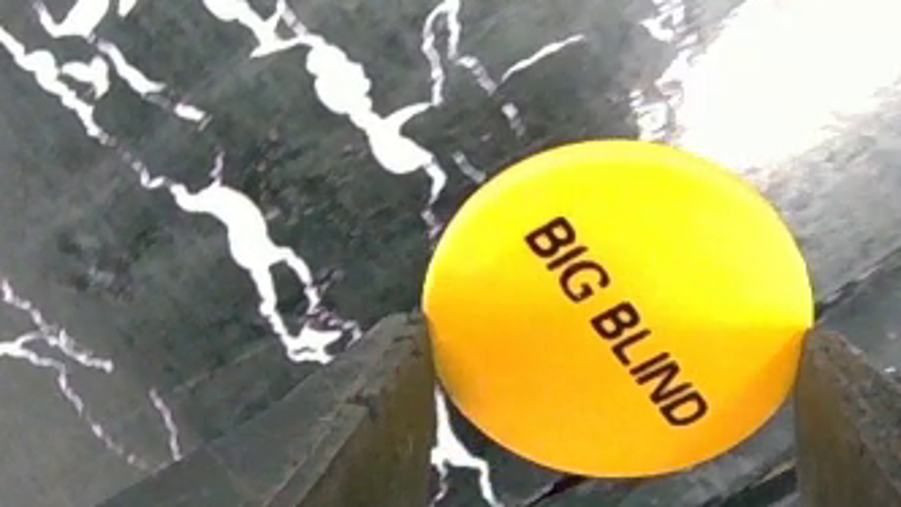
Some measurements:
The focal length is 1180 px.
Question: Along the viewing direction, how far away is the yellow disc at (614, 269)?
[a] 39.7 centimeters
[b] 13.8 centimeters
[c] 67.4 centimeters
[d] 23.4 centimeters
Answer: b

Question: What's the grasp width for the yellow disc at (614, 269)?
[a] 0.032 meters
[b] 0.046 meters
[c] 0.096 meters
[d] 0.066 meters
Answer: b

